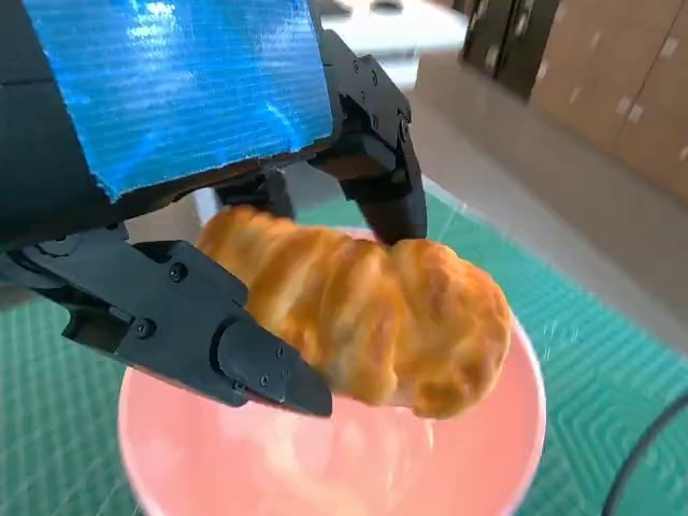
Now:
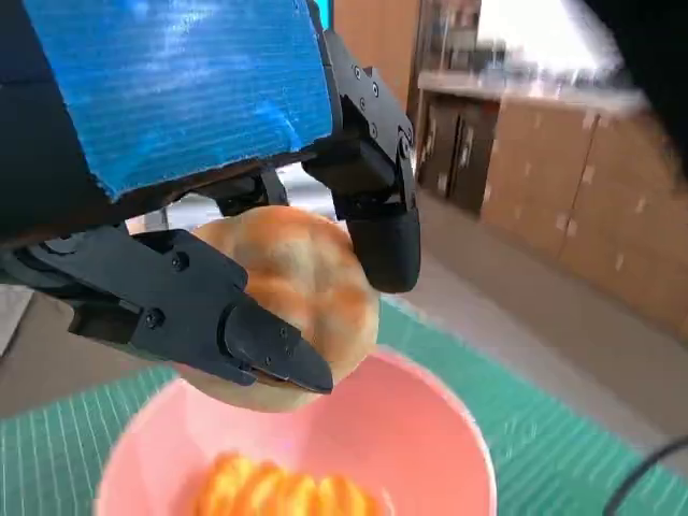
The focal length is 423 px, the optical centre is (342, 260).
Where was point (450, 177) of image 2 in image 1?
[502, 51]
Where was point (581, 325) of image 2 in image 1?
[625, 221]
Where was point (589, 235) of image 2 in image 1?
[654, 123]
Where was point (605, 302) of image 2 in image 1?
[657, 198]
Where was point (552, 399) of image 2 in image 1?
[599, 301]
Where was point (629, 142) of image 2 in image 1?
out of view
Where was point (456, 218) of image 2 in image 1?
[502, 100]
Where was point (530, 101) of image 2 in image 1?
out of view
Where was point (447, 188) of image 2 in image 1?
[496, 65]
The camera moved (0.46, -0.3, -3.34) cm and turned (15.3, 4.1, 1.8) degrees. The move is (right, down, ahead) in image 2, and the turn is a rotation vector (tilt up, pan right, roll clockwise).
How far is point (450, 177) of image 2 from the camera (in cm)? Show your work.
Match in image 1: (502, 51)
Lens distortion: small
Without the rotation = (502, 51) rotated by (-15.3, -4.1, -1.8) degrees = (452, 177)
Parallax in x = 452 - 450 = 2 px, too small to triangulate
Estimated depth ≈ 305.3 cm
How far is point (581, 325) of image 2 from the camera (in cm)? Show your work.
Match in image 1: (625, 221)
Lens distortion: small
Without the rotation = (625, 221) rotated by (-15.3, -4.1, -1.8) degrees = (586, 326)
Parallax in x = 586 - 581 = 5 px, too small to triangulate
Estimated depth ≈ 180.6 cm
